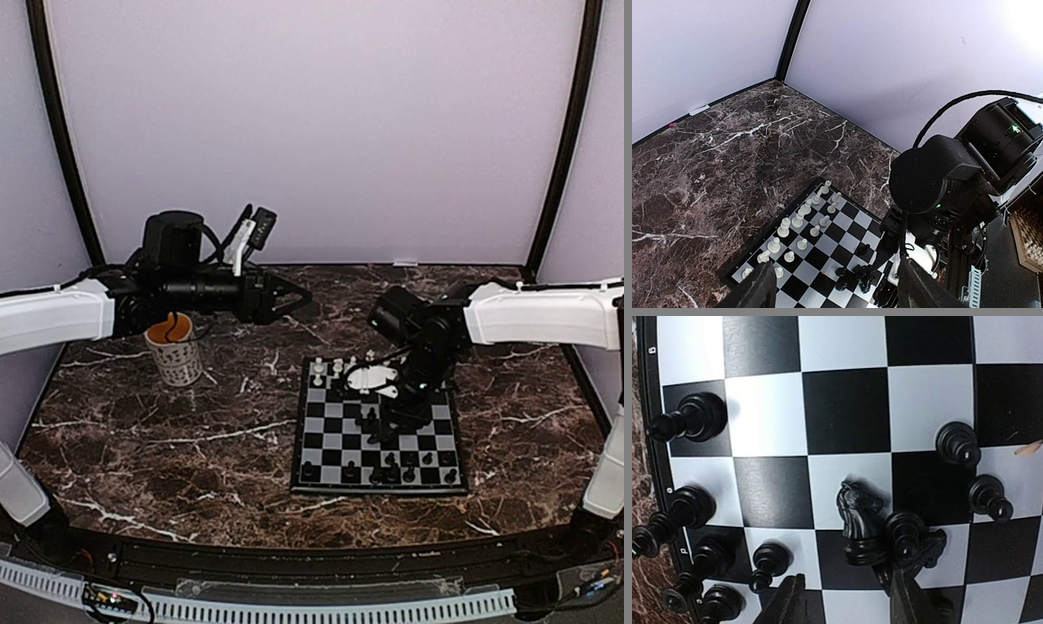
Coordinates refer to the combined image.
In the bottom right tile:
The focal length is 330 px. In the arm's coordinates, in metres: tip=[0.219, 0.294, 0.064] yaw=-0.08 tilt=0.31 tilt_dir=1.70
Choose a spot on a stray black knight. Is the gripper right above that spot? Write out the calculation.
Stray black knight: pixel (858, 523)
Going straight down, the gripper lands at: (852, 554)
Gap right in the picture ≈ 0.002 m
Gap up in the picture ≈ 0.011 m
Picture right, in the arm's axes = (cos(yaw), sin(yaw)) = (cos(-0.08), sin(-0.08)) = (0.997, -0.080)
Picture up, in the arm's axes = (-sin(yaw), cos(yaw)) = (0.080, 0.997)
Move = gap right · picture right + gap up · picture up = 0.002 · (0.997, -0.080) + 0.011 · (0.080, 0.997) = (0.003, 0.011) m
Target = tip + move = (0.219, 0.294) + (0.003, 0.011) = (0.222, 0.305) m
Length of the move = √(0.003² + 0.011²) = 0.011 m
Lined up (within 0.02 m)? 0.011 < 0.02, so yes
